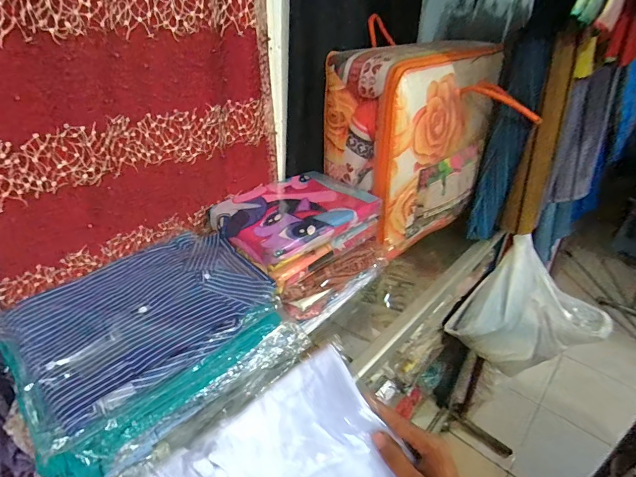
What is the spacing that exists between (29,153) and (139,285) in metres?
0.232

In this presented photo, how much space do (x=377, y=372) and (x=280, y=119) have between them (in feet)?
2.037

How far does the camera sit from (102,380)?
17.32 inches

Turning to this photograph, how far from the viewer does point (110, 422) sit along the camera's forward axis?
414 millimetres

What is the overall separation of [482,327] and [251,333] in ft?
2.986

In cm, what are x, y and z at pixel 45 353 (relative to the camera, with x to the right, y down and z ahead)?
(-34.9, 14.7, 45.7)

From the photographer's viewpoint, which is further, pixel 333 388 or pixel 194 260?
pixel 194 260

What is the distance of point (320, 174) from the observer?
33.73 inches

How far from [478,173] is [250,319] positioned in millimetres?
695

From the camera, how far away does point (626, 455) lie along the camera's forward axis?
1.434m

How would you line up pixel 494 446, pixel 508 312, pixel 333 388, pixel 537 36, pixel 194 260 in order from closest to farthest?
pixel 333 388 < pixel 194 260 < pixel 537 36 < pixel 508 312 < pixel 494 446

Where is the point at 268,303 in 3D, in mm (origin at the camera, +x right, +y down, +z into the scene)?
(-79, 102, 575)

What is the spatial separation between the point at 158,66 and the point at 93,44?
0.279 ft

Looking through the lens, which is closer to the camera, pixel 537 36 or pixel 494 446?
pixel 537 36

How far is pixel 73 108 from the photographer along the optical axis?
46.3 centimetres

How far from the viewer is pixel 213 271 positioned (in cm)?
60.4

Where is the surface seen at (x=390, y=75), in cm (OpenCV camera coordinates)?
(13.1, -29.9, 66.1)

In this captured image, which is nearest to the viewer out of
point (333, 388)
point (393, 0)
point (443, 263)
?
point (333, 388)

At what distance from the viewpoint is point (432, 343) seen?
1172 millimetres

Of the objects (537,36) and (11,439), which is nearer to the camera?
(11,439)

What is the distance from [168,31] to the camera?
502 mm

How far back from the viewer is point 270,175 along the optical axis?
790mm

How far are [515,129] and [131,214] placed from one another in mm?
828
